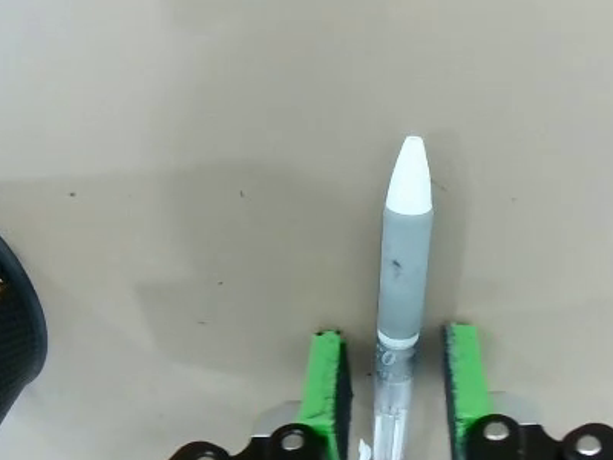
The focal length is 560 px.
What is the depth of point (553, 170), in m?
0.126
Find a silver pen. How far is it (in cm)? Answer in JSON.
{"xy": [408, 216], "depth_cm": 12.2}
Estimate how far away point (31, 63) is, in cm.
11.1
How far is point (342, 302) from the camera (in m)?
0.144
